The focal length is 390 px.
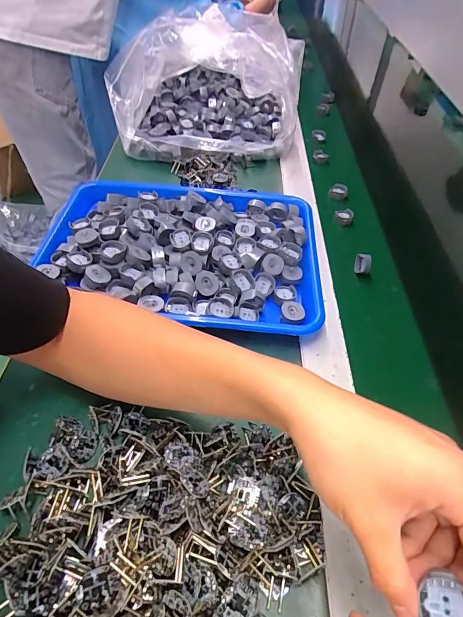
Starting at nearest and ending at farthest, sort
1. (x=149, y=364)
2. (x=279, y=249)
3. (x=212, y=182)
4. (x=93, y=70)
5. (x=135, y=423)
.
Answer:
(x=149, y=364) → (x=135, y=423) → (x=279, y=249) → (x=212, y=182) → (x=93, y=70)

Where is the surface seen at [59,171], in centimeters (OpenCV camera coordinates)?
(-45.5, -36.3, 102.4)

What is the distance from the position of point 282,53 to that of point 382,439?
2.345ft

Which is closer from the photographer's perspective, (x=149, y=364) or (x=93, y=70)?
(x=149, y=364)

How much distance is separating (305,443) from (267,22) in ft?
2.467

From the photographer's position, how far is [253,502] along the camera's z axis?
11.47 inches

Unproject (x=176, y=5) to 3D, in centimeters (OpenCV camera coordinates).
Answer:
(-11.9, -65.9, 83.3)

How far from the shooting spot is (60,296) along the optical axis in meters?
0.317

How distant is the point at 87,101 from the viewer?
1.099 metres

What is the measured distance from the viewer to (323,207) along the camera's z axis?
0.605 meters

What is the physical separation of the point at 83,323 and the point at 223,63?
625 millimetres

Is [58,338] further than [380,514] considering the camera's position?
Yes

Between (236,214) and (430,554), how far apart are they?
1.403 ft

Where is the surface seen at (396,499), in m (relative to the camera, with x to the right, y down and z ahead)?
(0.081, 0.094, 0.191)

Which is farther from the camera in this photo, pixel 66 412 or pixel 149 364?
pixel 66 412

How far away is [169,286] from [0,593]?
0.952 ft

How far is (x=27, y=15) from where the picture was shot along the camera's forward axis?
0.733 metres

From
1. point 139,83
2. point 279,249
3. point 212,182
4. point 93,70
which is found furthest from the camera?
point 93,70

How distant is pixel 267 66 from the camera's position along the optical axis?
2.168 ft

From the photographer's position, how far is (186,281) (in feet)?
1.425

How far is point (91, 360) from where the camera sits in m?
0.301

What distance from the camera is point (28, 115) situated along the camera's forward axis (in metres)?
0.888

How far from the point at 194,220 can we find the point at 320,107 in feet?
1.738
